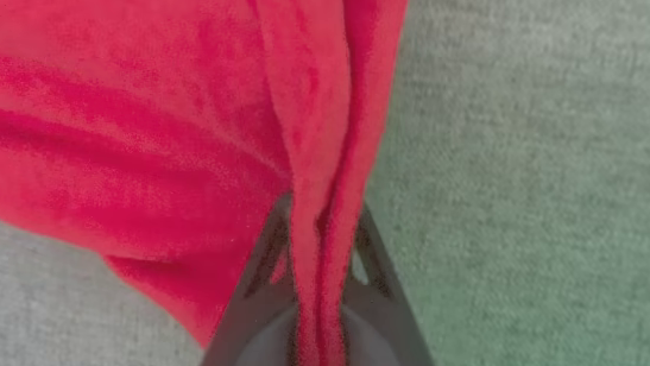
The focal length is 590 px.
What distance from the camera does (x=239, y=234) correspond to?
0.109 meters

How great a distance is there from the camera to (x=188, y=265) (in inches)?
4.44

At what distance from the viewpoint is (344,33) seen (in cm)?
9.0

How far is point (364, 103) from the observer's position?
3.65 inches

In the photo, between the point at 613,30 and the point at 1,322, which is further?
the point at 1,322

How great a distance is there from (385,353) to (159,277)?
0.187 ft

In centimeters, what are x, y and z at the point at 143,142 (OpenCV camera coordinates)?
(-3.4, -0.8, 10.9)

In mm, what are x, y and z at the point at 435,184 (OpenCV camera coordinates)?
(20, 0, 107)

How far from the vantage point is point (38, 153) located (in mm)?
112

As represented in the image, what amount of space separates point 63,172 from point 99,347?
3.9 centimetres

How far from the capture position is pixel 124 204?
0.362 ft

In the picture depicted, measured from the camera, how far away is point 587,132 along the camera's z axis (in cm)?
10.1

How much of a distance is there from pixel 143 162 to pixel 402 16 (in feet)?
0.180

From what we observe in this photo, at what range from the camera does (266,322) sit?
0.246 feet

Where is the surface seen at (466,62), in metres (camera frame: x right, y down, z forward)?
(0.025, -0.021, 0.102)

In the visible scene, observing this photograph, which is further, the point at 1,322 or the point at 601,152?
the point at 1,322

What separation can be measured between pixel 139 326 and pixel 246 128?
0.166 ft

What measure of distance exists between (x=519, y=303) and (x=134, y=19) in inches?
3.35

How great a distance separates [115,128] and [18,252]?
4.0 cm

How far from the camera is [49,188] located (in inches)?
4.42
